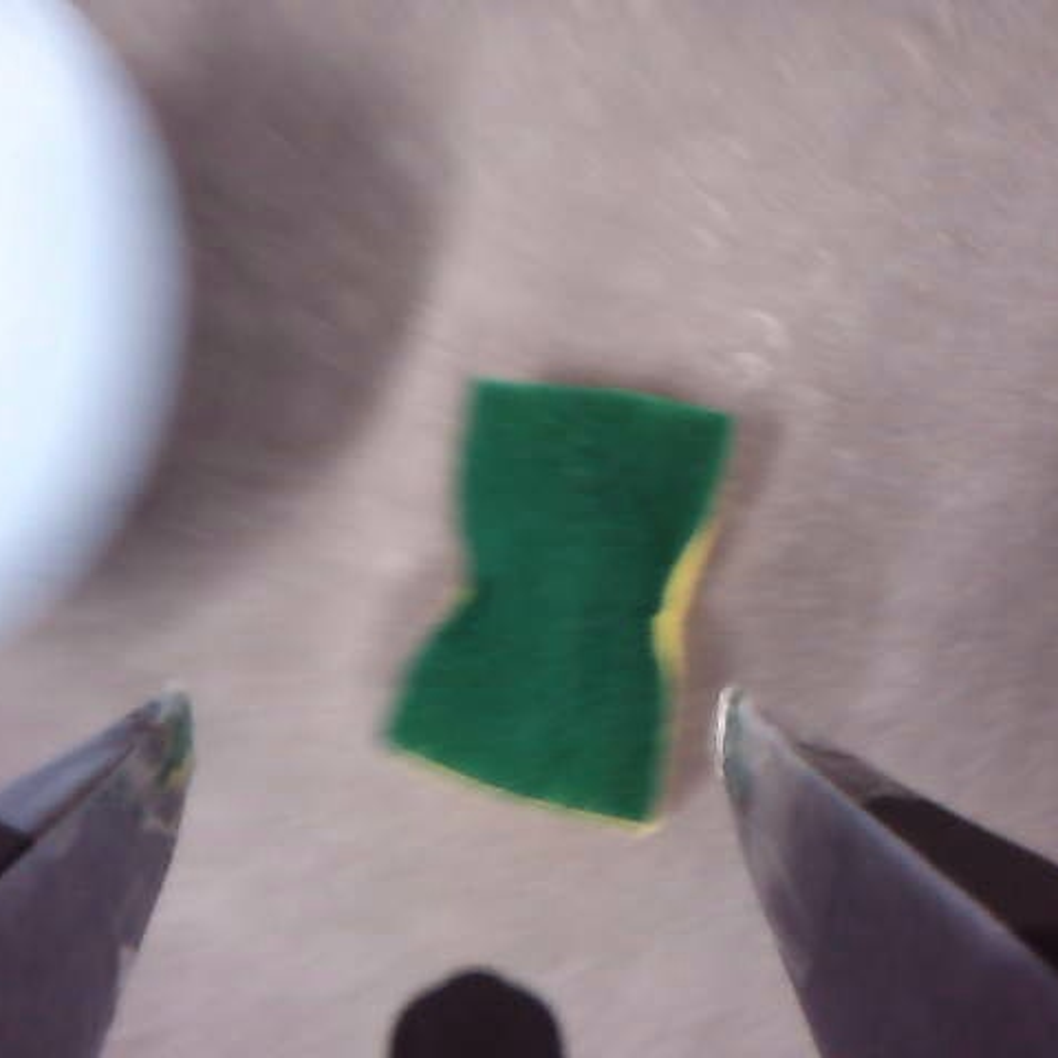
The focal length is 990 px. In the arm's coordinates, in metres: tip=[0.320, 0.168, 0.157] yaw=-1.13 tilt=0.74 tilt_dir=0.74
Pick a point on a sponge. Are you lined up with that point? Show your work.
Sponge: pixel (534, 693)
Spot straight below the gripper: (603, 815)
Error right in the image ≈ -0.012 m
Error up in the image ≈ 0.027 m
Image right, in the arm's axes = (cos(yaw), sin(yaw)) = (cos(-1.13), sin(-1.13)) = (0.427, -0.904)
Image up, in the arm's axes = (-sin(yaw), cos(yaw)) = (0.904, 0.427)
Move = error right * image right + error up * image up = -0.012 * (0.427, -0.904) + 0.027 * (0.904, 0.427) = (0.019, 0.022) m
Target = tip + move = (0.320, 0.168) + (0.019, 0.022) = (0.339, 0.190) m
Length of the move = sqrt(0.019^2 + 0.022^2) = 0.029 m
Lined up (within 0.02 m)? 0.029 >= 0.02, so no
